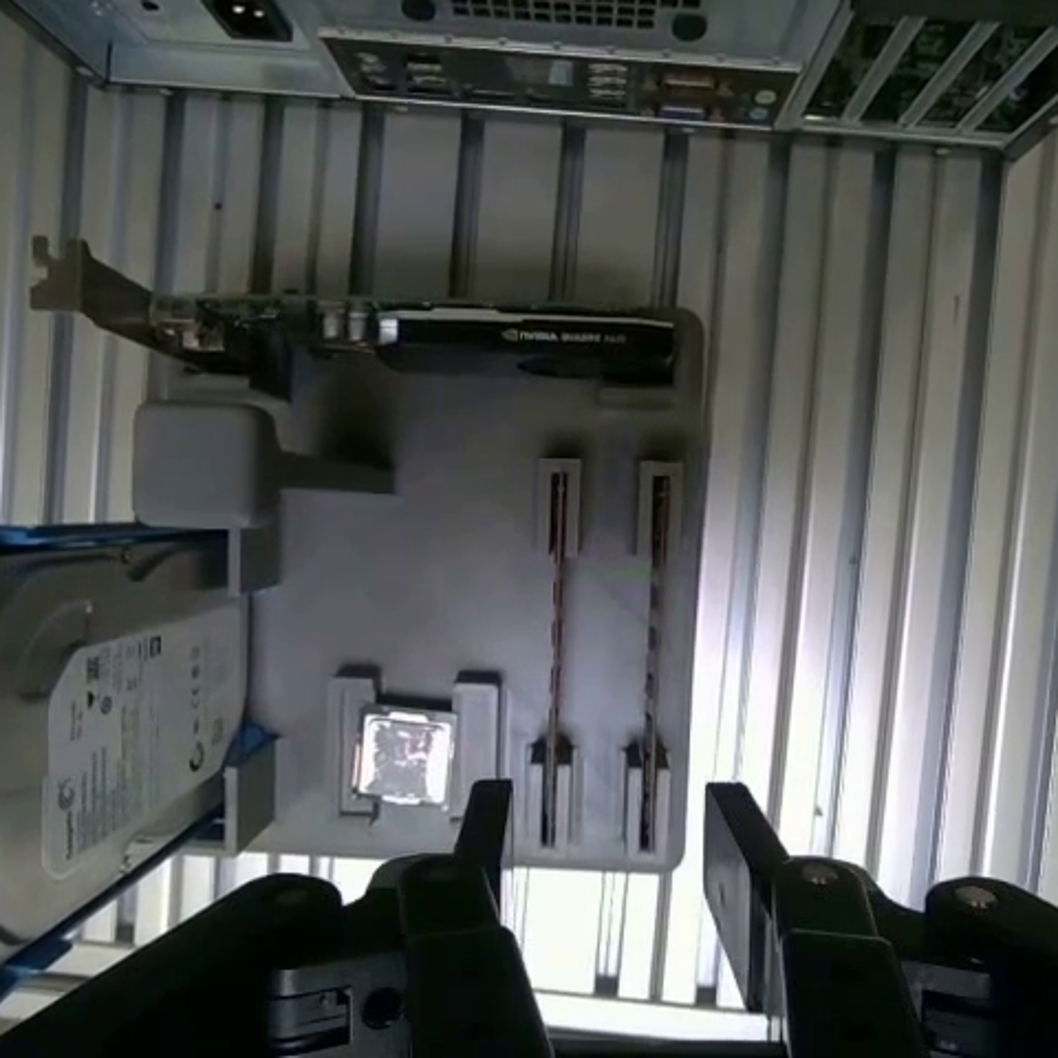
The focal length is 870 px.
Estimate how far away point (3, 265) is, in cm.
34.2
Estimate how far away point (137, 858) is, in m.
0.266
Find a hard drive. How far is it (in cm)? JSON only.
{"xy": [71, 671], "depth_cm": 22.7}
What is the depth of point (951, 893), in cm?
10.6
